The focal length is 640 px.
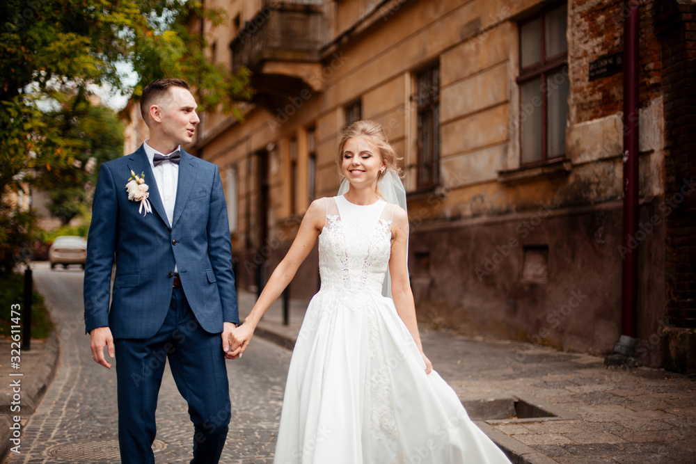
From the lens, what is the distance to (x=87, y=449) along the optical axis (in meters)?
4.48

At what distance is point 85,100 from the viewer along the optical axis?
27.3ft

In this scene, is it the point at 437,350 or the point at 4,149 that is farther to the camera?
the point at 437,350

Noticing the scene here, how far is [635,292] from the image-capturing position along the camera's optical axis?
6.88 metres

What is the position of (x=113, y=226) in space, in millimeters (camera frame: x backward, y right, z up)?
(-2984, -1086, 26)

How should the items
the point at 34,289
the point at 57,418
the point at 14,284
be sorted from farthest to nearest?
the point at 34,289
the point at 14,284
the point at 57,418

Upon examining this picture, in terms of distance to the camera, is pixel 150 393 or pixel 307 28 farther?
pixel 307 28

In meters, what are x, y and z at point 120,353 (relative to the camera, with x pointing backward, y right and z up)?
(-2.94, -1.04, -0.56)

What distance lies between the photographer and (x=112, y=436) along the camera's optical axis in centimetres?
482

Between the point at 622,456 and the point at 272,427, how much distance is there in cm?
261

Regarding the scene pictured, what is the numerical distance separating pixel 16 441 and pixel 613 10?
24.0 feet

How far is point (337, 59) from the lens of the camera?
14875 millimetres

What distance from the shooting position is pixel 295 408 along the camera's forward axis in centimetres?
307

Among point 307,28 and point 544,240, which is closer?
point 544,240

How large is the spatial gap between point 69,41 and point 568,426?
6.18m

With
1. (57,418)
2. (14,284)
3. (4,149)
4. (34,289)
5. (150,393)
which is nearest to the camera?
(150,393)

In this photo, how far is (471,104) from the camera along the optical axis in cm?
1006

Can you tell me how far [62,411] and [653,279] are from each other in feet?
19.3

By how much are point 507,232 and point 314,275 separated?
7186 mm

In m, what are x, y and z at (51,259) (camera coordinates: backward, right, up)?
(-28.77, -13.27, -1.21)

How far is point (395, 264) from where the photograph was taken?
3.42 m

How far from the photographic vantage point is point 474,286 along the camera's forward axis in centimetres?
988

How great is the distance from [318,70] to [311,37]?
776 millimetres
